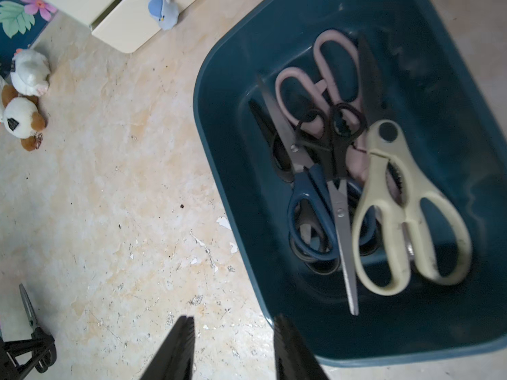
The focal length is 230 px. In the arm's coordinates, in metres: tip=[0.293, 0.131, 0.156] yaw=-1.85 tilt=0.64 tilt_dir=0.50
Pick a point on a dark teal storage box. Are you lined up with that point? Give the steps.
Dark teal storage box: pixel (434, 321)
Spot straight below the gripper: (296, 252)
Error right in the picture ≈ 0.095 m
Error up in the picture ≈ -0.025 m
Picture right, in the arm's axes = (cos(yaw), sin(yaw)) = (cos(-1.85), sin(-1.85)) = (-0.276, -0.961)
Picture up, in the arm's axes = (-sin(yaw), cos(yaw)) = (0.961, -0.276)
Move = error right × picture right + error up × picture up = 0.095 × (-0.276, -0.961) + (-0.025) × (0.961, -0.276) = (-0.050, -0.084) m
Goal = tip + move = (0.293, 0.131) + (-0.050, -0.084) = (0.243, 0.047) m
Length of the move = √((-0.050)² + (-0.084)²) = 0.098 m
Lined up (within 0.02 m)? 0.098 ≥ 0.02, so no
